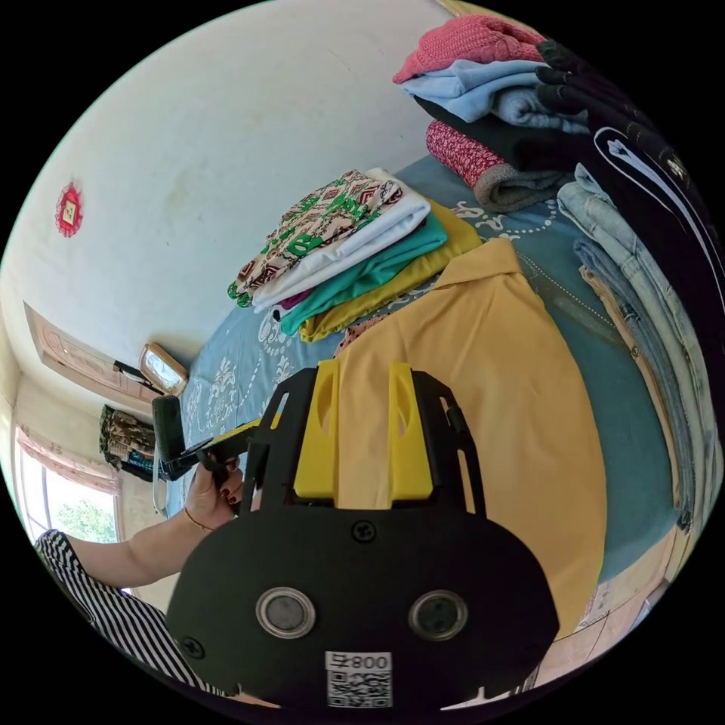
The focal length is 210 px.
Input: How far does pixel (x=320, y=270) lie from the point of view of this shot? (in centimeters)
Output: 29.3cm.
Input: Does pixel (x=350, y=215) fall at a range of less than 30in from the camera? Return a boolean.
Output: True
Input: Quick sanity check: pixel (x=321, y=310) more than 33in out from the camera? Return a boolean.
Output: False
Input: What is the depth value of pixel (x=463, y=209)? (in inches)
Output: 13.4in.
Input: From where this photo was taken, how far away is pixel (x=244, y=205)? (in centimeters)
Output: 57.1cm.
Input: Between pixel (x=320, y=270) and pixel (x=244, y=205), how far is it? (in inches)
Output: 25.8in.
